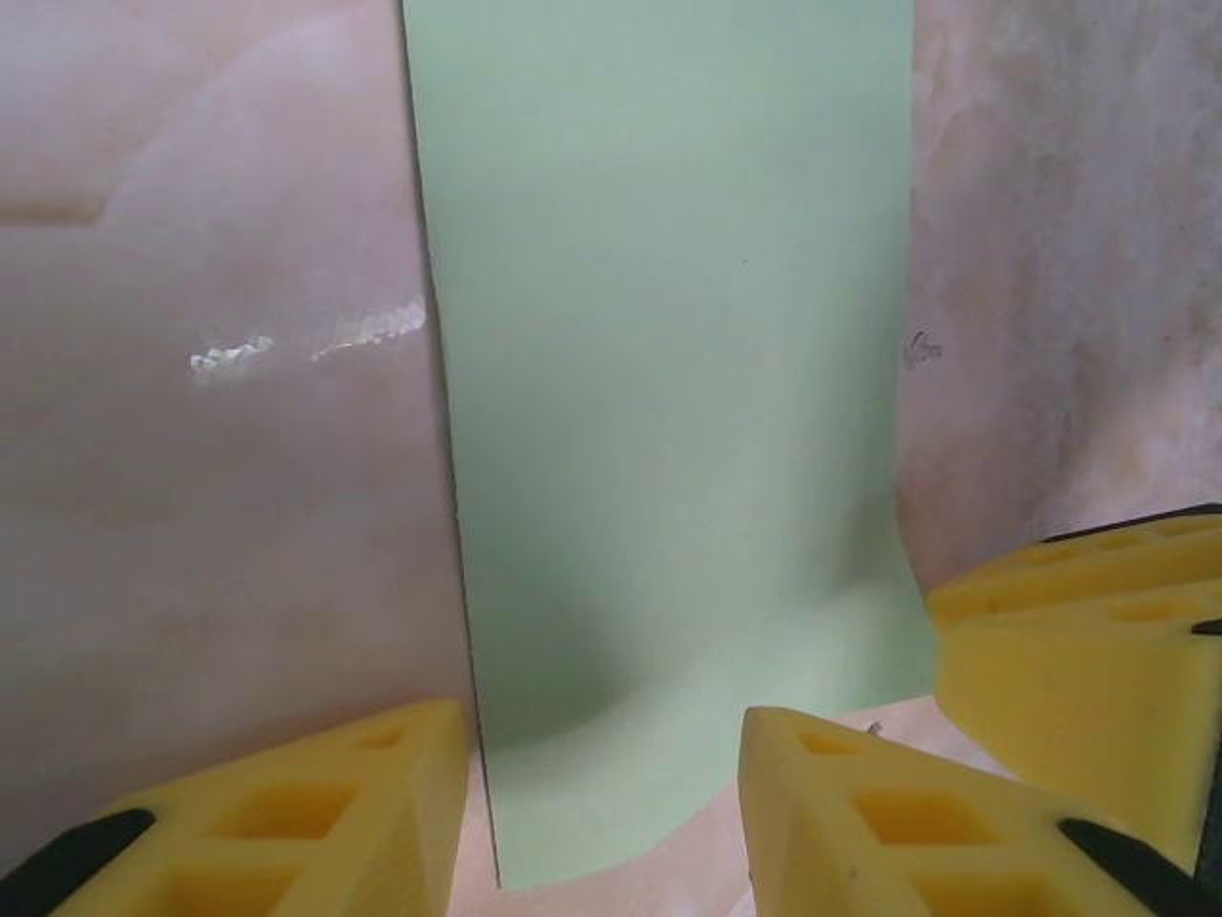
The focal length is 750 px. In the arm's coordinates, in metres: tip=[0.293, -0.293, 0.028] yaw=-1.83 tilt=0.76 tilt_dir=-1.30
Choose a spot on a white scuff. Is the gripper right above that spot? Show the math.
White scuff: at (390, 327)
Going straight down, the gripper lands at: (543, 704)
Error right in the image ≈ -0.021 m
Error up in the image ≈ 0.050 m
Image right, in the arm's axes = (cos(yaw), sin(yaw)) = (cos(-1.83), sin(-1.83)) = (-0.256, -0.967)
Image up, in the arm's axes = (-sin(yaw), cos(yaw)) = (0.967, -0.256)
Move = error right × image right + error up × image up = -0.021 × (-0.256, -0.967) + 0.050 × (0.967, -0.256) = (0.054, 0.008) m
Goal = tip + move = (0.293, -0.293) + (0.054, 0.008) = (0.347, -0.285) m
Length of the move = √(0.054² + 0.008²) = 0.055 m
Lined up (within 0.02 m)? 0.055 ≥ 0.02, so no
